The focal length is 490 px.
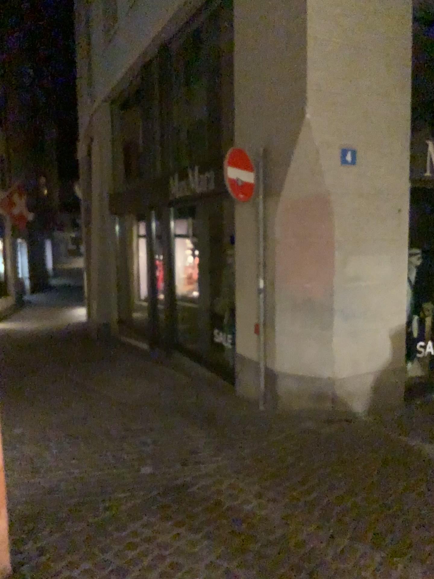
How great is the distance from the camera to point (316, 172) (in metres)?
4.48

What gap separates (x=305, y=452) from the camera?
392cm

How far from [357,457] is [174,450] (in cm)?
146

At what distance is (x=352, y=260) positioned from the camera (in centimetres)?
473

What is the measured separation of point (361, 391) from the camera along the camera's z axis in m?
4.79

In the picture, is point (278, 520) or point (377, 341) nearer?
point (278, 520)

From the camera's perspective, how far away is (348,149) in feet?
15.0

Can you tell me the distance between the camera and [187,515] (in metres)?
2.97

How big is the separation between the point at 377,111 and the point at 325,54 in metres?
0.75

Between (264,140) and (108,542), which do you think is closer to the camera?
(108,542)

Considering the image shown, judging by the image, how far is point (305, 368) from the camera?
189 inches

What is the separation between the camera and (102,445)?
4.14m

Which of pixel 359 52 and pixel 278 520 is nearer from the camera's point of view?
pixel 278 520

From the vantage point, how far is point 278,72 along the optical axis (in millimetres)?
4562

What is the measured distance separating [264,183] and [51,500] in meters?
3.40

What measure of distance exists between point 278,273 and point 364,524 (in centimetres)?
252

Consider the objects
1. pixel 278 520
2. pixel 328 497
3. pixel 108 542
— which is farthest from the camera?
pixel 328 497

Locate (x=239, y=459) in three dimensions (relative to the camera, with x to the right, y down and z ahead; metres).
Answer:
(0.18, 1.37, 3.80)

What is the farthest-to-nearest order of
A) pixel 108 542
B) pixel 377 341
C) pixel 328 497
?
pixel 377 341 > pixel 328 497 > pixel 108 542

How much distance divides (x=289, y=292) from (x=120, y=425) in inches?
82.2

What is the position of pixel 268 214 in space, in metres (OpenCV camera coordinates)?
(0.53, -0.68, 4.88)

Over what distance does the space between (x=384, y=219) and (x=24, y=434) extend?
3.99 metres

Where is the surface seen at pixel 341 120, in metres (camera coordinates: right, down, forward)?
(1.16, -1.50, 4.51)
